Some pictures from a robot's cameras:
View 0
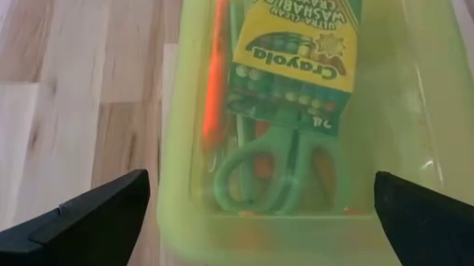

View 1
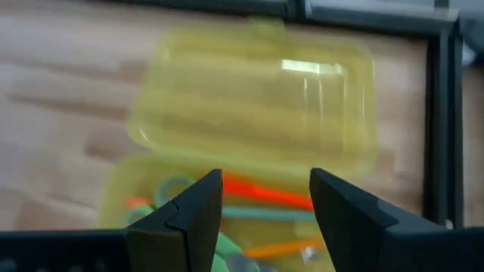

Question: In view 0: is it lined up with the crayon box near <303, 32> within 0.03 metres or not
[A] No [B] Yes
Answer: A

